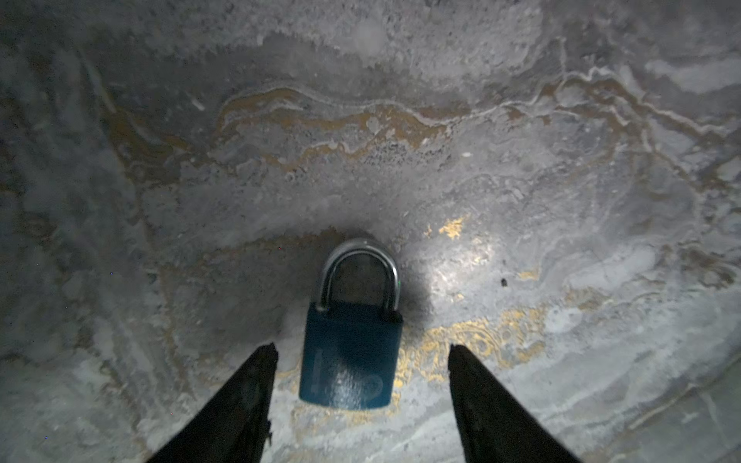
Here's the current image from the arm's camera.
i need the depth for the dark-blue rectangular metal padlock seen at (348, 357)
Depth: 3.8 inches.
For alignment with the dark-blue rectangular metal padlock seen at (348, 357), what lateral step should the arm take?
0.2 inches left or so.
